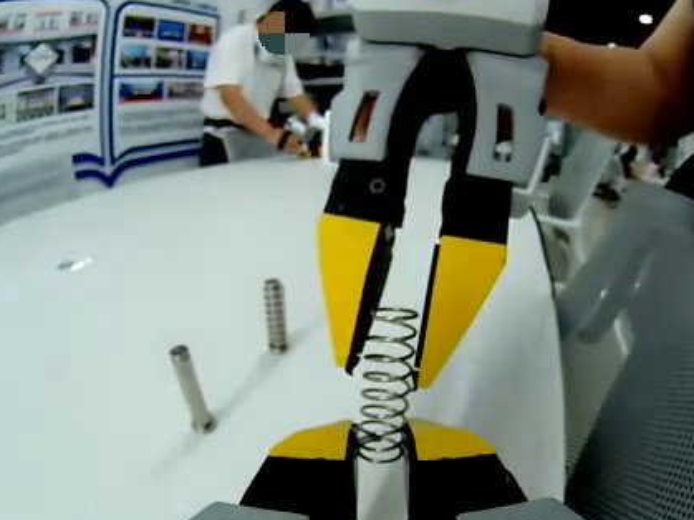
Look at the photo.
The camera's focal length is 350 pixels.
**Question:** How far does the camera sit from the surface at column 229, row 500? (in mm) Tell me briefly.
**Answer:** Close to 140 mm.

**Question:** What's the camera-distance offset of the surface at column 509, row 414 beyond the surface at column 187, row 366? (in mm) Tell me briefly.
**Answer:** Roughly 32 mm farther from the camera.

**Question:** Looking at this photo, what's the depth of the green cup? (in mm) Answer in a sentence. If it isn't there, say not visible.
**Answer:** not visible

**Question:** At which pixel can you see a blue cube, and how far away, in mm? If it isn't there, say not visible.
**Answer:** not visible

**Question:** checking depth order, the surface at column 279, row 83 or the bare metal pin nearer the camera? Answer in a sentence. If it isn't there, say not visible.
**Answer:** I'd say the bare metal pin.

